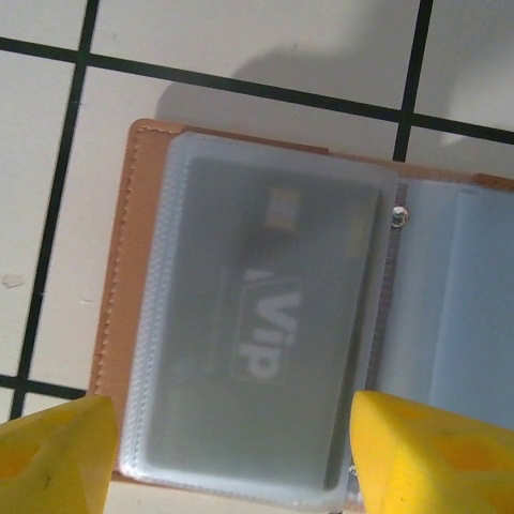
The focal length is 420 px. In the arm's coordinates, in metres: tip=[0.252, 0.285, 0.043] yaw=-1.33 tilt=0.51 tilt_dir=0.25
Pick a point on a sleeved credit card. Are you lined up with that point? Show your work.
Sleeved credit card: at (277, 320)
Spot straight below the gripper: (231, 390)
Gap right in the image ≈ 0.013 m
Gap up in the image ≈ 0.018 m
Image right, in the arm's axes = (cos(yaw), sin(yaw)) = (cos(-1.33), sin(-1.33)) = (0.238, -0.971)
Image up, in the arm's axes = (-sin(yaw), cos(yaw)) = (0.971, 0.238)
Move = gap right · image right + gap up · image up = 0.013 · (0.238, -0.971) + 0.018 · (0.971, 0.238) = (0.021, -0.008) m
Target = tip + move = (0.252, 0.285) + (0.021, -0.008) = (0.273, 0.277) m
Length of the move = √(0.021² + (-0.008)²) = 0.022 m
Lined up (within 0.02 m)? 0.022 ≥ 0.02, so no
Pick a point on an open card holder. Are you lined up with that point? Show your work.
Open card holder: at (115, 300)
Spot straight below the gripper: (231, 390)
Gap right in the image ≈ -0.033 m
Gap up in the image ≈ 0.025 m
Image right, in the arm's axes = (cos(yaw), sin(yaw)) = (cos(-1.33), sin(-1.33)) = (0.238, -0.971)
Image up, in the arm's axes = (-sin(yaw), cos(yaw)) = (0.971, 0.238)
Move = gap right · image right + gap up · image up = -0.033 · (0.238, -0.971) + 0.025 · (0.971, 0.238) = (0.016, 0.038) m
Target = tip + move = (0.252, 0.285) + (0.016, 0.038) = (0.268, 0.323) m
Length of the move = √(0.016² + 0.038²) = 0.041 m
Lined up (within 0.02 m)? 0.041 ≥ 0.02, so no
